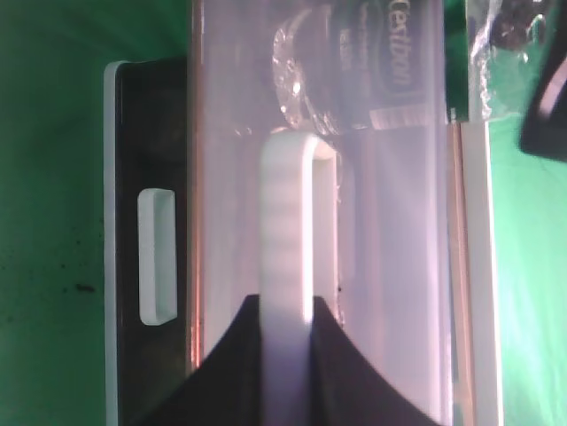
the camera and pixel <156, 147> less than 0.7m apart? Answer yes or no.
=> Yes
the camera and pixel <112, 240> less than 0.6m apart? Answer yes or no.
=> Yes
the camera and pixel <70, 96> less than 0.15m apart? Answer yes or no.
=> No
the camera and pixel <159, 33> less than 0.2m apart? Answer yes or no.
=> No
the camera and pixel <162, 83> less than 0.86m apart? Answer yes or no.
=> Yes
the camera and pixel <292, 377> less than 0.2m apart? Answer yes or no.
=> Yes
